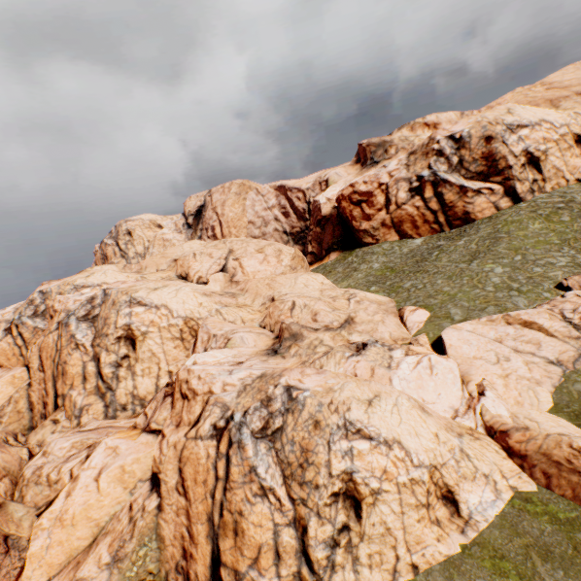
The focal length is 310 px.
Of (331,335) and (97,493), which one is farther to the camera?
(331,335)

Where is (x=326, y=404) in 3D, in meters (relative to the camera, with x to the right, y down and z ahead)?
(1.67, 5.20, 14.31)

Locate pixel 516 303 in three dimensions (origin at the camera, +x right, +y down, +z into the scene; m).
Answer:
(18.42, 1.04, 25.37)

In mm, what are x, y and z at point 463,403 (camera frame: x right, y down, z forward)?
(9975, 6487, 18005)

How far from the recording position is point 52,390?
32.7 metres

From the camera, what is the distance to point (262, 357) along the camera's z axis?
2491 centimetres

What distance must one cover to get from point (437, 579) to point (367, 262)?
3865 centimetres

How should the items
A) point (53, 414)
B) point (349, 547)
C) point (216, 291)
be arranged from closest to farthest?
point (349, 547), point (53, 414), point (216, 291)

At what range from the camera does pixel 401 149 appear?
6052 centimetres

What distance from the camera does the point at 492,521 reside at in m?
13.2

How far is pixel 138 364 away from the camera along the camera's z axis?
30685 mm

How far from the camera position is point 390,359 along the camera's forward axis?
65.0 ft

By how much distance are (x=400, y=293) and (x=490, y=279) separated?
27.7 ft

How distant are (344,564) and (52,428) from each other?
97.1 ft

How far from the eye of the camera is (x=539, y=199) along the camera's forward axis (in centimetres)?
3943

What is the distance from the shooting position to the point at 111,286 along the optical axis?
118 feet

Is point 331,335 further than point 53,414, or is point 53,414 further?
point 53,414

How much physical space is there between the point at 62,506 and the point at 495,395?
25575mm

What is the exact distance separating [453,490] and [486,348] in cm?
1103

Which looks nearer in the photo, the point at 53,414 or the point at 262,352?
the point at 262,352

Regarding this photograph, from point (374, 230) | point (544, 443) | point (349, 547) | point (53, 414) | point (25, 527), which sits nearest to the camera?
point (349, 547)

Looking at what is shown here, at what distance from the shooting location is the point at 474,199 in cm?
4266

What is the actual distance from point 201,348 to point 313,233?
40.7 metres
